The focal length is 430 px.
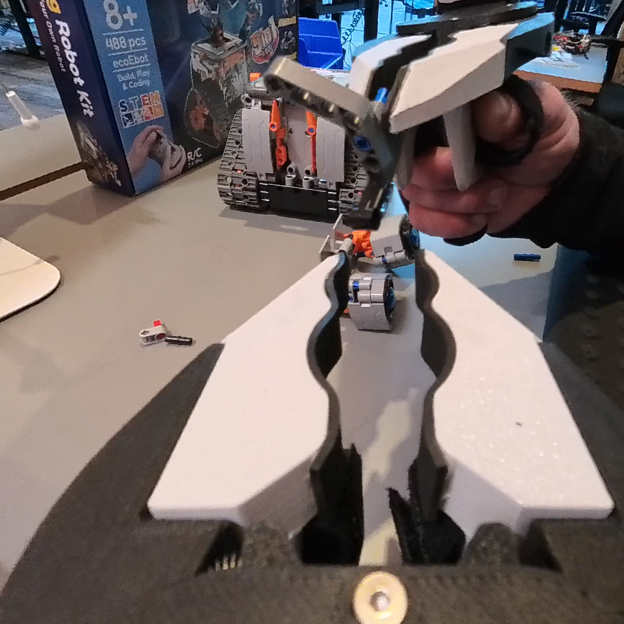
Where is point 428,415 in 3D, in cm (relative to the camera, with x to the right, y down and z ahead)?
(2.1, 1.8, 7.5)

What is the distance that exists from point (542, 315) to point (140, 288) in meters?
0.30

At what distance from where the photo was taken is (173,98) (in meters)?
0.46

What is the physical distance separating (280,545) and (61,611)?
0.085ft

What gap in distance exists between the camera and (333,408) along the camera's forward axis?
0.260 feet

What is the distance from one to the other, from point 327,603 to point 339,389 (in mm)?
218

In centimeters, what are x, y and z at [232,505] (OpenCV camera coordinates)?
(-1.1, 2.8, 6.7)

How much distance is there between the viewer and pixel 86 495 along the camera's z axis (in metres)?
0.07

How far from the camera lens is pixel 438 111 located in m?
0.14

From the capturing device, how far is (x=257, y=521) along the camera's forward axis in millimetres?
66

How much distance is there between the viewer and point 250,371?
0.09 m

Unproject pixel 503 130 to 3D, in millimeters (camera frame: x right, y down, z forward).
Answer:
(83, -79, 174)

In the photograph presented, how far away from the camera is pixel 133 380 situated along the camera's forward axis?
0.924 feet

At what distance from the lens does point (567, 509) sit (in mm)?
58

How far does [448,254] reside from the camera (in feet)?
1.23
